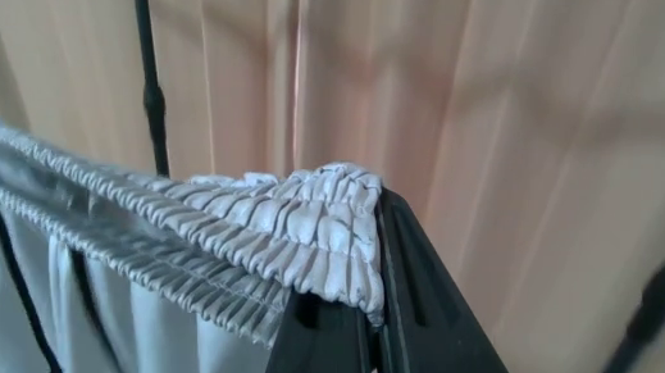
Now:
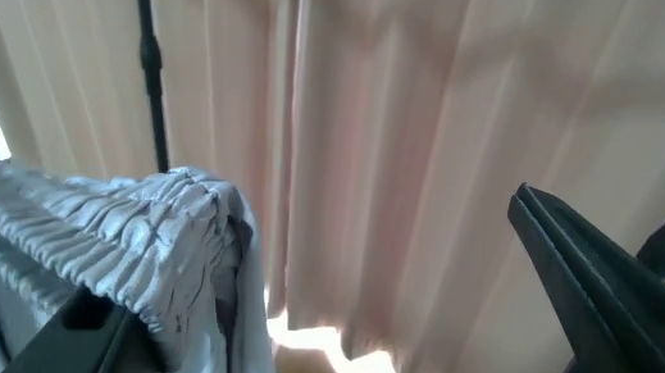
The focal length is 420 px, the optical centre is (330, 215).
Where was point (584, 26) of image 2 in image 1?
[577, 61]
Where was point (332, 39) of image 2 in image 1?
[330, 78]
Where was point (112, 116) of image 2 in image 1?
[115, 155]
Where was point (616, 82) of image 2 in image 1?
[612, 114]
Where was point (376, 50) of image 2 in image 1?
[373, 88]
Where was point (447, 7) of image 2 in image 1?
[442, 45]
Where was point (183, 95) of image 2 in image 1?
[186, 134]
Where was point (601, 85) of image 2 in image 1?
[597, 117]
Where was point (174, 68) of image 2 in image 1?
[176, 111]
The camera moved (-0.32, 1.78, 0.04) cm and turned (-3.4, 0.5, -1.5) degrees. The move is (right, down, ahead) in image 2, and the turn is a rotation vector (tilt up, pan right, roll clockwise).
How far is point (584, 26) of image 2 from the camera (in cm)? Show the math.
Same point in image 1: (577, 61)
Lens distortion: small
With the camera's turn undone = (577, 61) rotated by (3.4, -0.5, 1.5) degrees = (582, 40)
Shift in y = 40 - 26 = 14 px
Pixels from centre = 40 - 215 = -175 px
Depth = (focal length * move down - pixels from centre * move ahead) / shift = (420 * 1.78 - (-175) * 0.04) / 14 = (747.6 - (-7)) / 14 = 754.6 / 14 = 53.9 cm
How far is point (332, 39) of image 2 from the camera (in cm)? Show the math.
Same point in image 1: (330, 78)
Lens distortion: small
With the camera's turn undone = (330, 78) rotated by (3.4, -0.5, 1.5) degrees = (330, 50)
Shift in y = 50 - 39 = 11 px
Pixels from centre = 50 - 215 = -165 px
Depth = (focal length * move down - pixels from centre * move ahead) / shift = (420 * 1.78 - (-165) * 0.04) / 11 = (747.6 - (-6.6)) / 11 = 754.2 / 11 = 68.6 cm
